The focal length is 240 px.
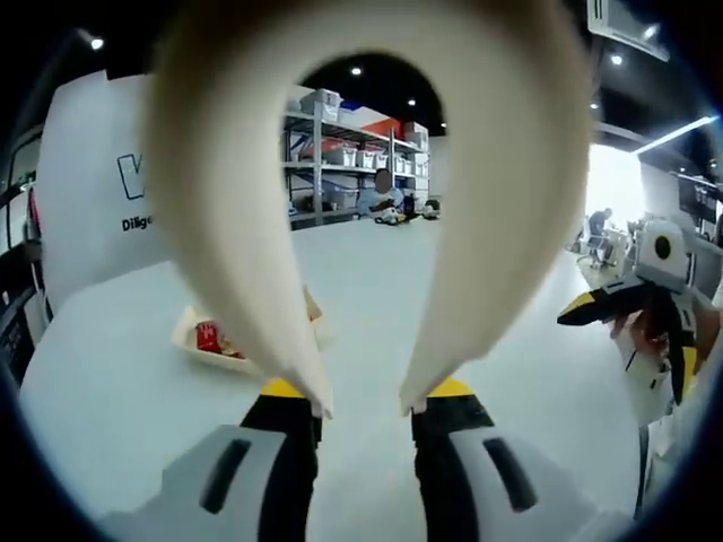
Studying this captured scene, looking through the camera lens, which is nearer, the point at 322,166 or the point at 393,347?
the point at 393,347

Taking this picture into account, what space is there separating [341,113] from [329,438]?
3150mm

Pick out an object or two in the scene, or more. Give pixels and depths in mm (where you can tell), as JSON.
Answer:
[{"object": "container", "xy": [215, 339], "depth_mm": 230}, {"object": "white table", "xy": [102, 395]}]

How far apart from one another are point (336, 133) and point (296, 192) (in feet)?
3.24

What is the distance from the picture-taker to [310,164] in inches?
87.02

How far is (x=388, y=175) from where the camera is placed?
8.045 ft

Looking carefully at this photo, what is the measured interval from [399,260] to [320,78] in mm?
3340

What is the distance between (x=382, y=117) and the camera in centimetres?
387.5

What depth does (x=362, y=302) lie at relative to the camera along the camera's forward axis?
385 mm

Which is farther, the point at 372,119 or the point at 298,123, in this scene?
the point at 372,119

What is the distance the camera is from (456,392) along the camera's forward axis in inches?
3.21

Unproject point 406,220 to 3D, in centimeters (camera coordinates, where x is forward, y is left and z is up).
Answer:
(122.8, -20.7, 26.5)

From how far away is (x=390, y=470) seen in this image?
0.12m

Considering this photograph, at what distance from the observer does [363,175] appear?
350.2 cm

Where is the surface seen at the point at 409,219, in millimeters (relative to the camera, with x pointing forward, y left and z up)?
(1262, -232, 279)

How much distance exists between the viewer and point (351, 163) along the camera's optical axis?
9.290 feet

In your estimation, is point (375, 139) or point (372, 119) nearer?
point (375, 139)
